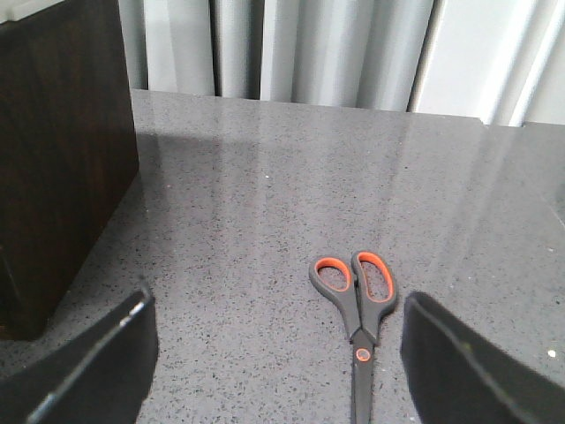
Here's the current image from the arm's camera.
Okay, pixel (500, 29) versus pixel (190, 295): which one's closer to the camera? Format: JSON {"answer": "pixel (190, 295)"}
Which is at a greater distance from the camera, pixel (465, 181) or pixel (14, 357)? Format: JSON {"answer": "pixel (465, 181)"}
What's the extra depth of pixel (520, 24) beyond pixel (184, 305) in m? Round it. Format: JSON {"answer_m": 0.27}
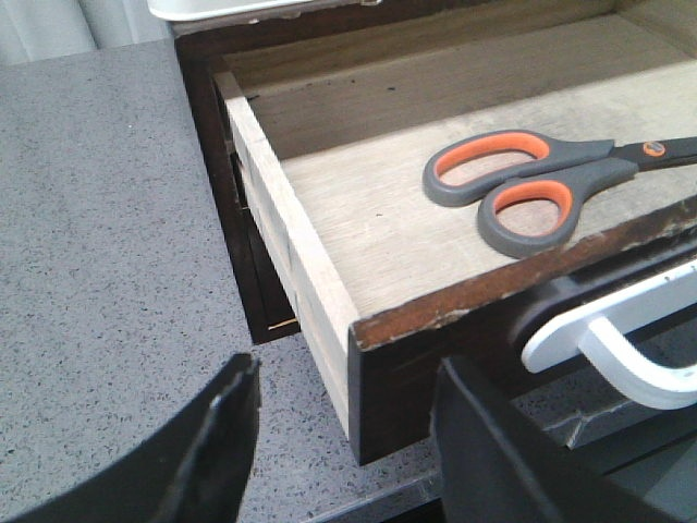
Okay, pixel (590, 267) versus pixel (181, 252): which one's closer to the camera? Format: JSON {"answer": "pixel (590, 267)"}
Which is at a greater distance from the camera, pixel (526, 247) or pixel (50, 94)? Format: JSON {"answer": "pixel (50, 94)"}
What's the extra depth of pixel (160, 301) beyond pixel (291, 434) in m? Round it. Format: JSON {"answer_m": 0.07}
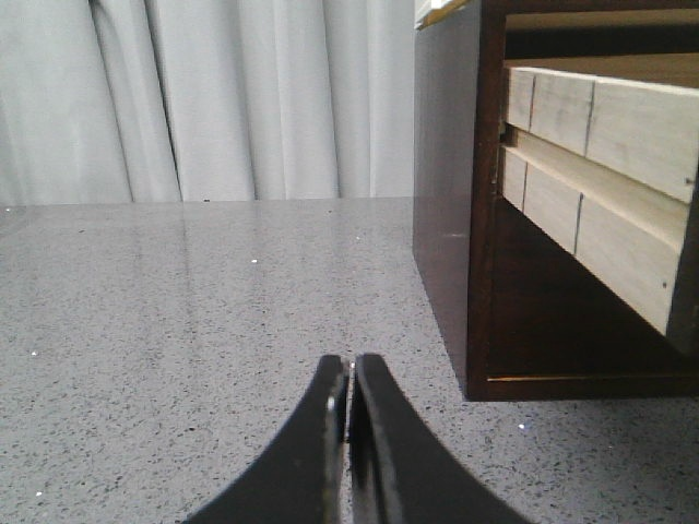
Okay, pixel (351, 372) versus pixel (144, 462): which one's closer to the camera? Format: JSON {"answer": "pixel (351, 372)"}
Which is at a greater distance from the camera, pixel (75, 321) or pixel (229, 164)? Format: JSON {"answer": "pixel (229, 164)"}
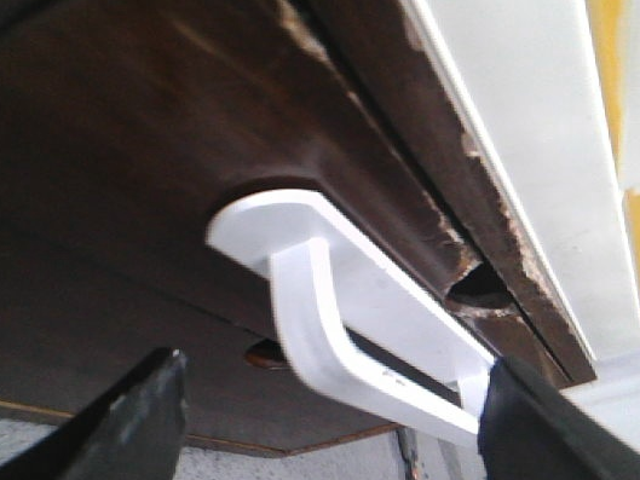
Okay, pixel (293, 156) versus pixel (525, 347): which one's closer to the camera? Format: JSON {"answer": "pixel (293, 156)"}
Which is at a greater distance from the camera, pixel (316, 380) or pixel (220, 134)? Format: JSON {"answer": "pixel (316, 380)"}
